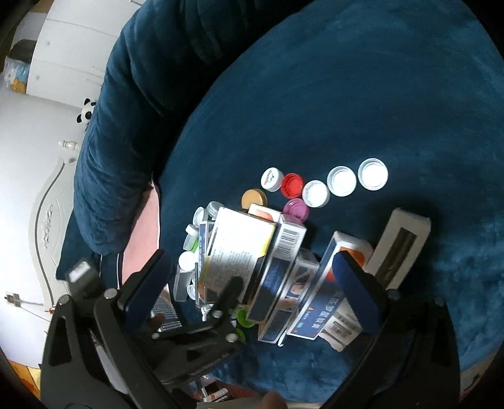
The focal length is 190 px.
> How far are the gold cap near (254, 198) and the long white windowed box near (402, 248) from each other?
approximately 19.2 centimetres
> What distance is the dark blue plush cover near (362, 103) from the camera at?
approximately 18.8 centimetres
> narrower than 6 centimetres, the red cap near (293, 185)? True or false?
true
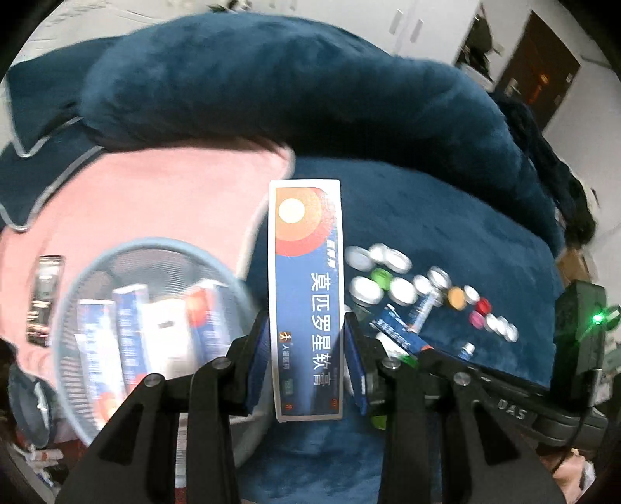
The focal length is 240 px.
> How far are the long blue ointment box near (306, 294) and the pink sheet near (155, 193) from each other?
approximately 38.3 centimetres
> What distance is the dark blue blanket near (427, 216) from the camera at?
approximately 46.7 centimetres
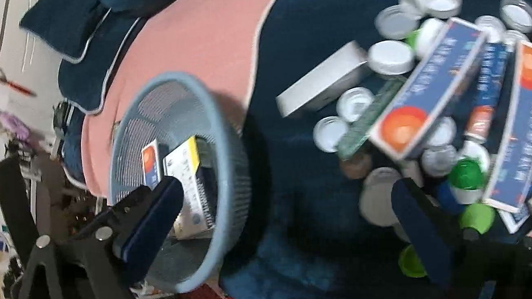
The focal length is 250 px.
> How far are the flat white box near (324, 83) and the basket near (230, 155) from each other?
approximately 10.0 centimetres
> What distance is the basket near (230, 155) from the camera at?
approximately 19.8 centimetres
